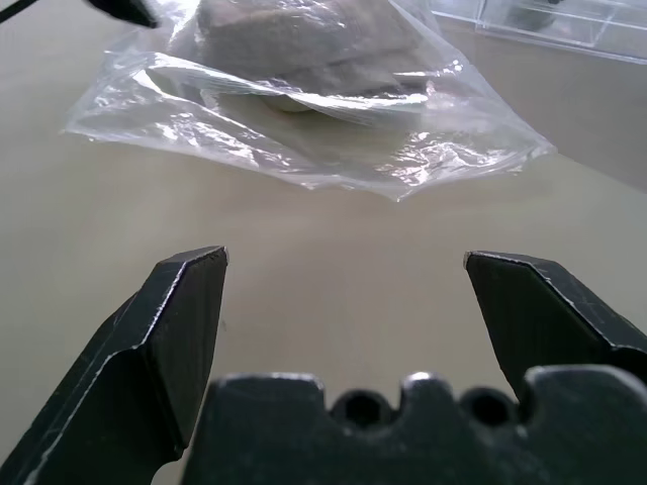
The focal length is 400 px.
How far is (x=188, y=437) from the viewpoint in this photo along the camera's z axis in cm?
6.7

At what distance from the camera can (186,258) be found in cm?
8.4

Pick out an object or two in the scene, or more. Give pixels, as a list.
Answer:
- cap (303, 40)

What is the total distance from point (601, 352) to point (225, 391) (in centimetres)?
5.5

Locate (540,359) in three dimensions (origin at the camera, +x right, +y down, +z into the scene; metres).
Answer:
(0.041, 0.021, 0.072)

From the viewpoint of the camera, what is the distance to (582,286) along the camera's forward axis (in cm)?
7.0

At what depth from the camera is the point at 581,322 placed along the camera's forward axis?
63 millimetres

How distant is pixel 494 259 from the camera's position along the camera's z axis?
0.291 ft

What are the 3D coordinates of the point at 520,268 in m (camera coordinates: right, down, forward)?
(0.040, 0.005, 0.078)

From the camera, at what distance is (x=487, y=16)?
352mm

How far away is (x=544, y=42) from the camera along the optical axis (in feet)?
1.157

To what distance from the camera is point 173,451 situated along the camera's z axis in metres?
0.066
